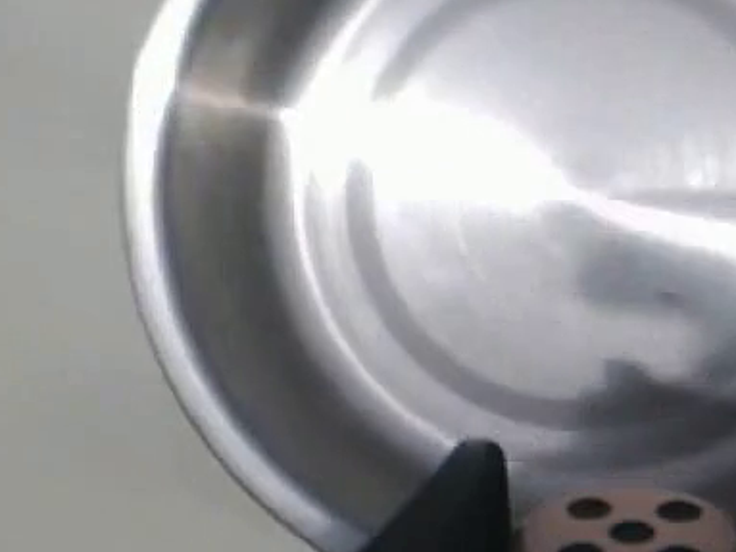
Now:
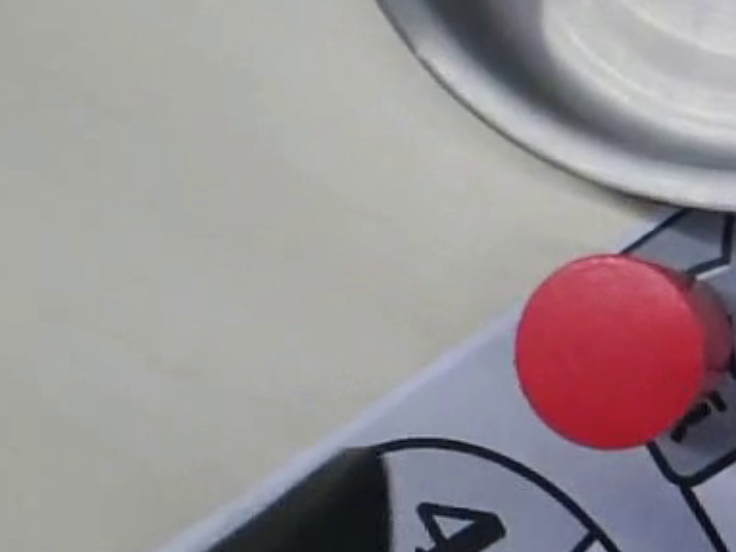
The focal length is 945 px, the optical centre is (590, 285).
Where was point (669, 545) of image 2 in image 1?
out of view
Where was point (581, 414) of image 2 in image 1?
out of view
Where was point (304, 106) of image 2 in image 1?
[134, 450]
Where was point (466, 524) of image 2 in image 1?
out of view
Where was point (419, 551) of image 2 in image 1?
out of view
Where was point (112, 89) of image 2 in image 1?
out of view
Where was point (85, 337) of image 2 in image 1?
out of view
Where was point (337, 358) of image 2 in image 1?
out of view
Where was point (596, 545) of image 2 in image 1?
out of view
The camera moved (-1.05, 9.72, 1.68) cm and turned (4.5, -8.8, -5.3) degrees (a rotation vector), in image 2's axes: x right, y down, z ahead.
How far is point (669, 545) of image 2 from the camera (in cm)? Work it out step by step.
Same point in image 1: out of view, so can't triangulate
Depth by eye ≈ 21.4 cm
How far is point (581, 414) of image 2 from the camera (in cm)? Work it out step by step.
Same point in image 1: out of view, so can't triangulate
Depth by eye ≈ 16.3 cm
